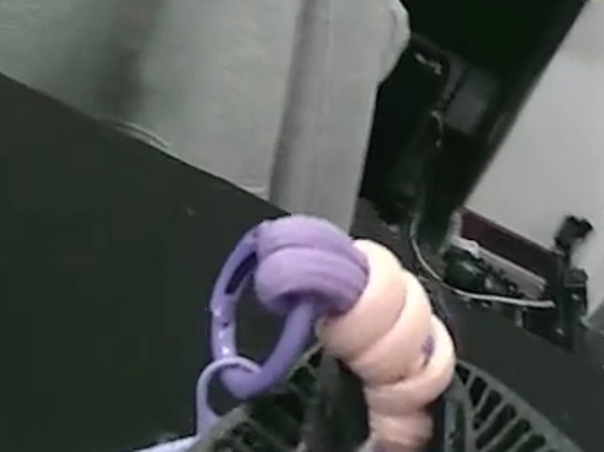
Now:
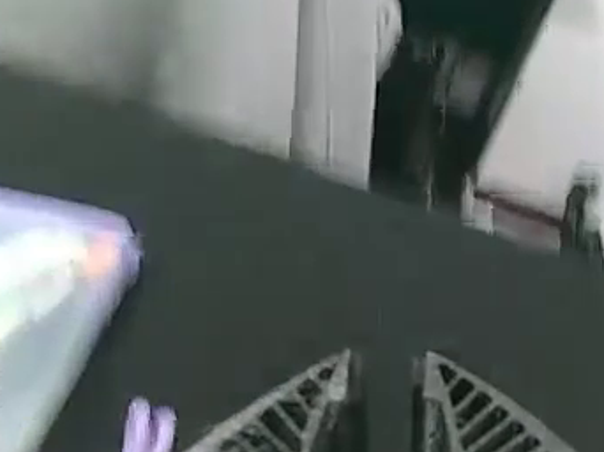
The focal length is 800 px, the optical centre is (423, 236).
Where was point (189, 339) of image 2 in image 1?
[145, 301]
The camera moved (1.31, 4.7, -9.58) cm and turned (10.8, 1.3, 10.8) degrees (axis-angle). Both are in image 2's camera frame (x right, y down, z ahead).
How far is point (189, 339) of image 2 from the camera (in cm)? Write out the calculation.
In image 1: (145, 301)
Lens distortion: small
With the camera's turn undone = (145, 301) rotated by (-10.8, -1.3, -10.8) degrees = (145, 514)
Disparity in y = 514 - 339 = 175 px
Pixels from centre = 514 - 236 = 278 px
Depth = (focal length * move down - pixels from centre * move ahead) / disparity = (800 * 4.7 - 278 * (-9.58)) / 175 = (3760 - (-2663.24)) / 175 = 6423.24 / 175 = 36.7 cm
